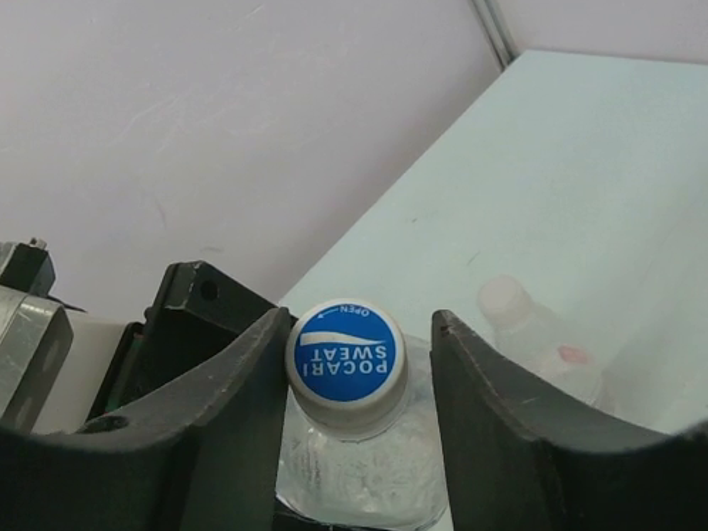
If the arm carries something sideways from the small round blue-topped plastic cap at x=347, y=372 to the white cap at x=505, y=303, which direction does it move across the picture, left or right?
right
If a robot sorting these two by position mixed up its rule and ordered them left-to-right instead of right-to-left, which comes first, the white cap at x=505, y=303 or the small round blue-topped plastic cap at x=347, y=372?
the small round blue-topped plastic cap
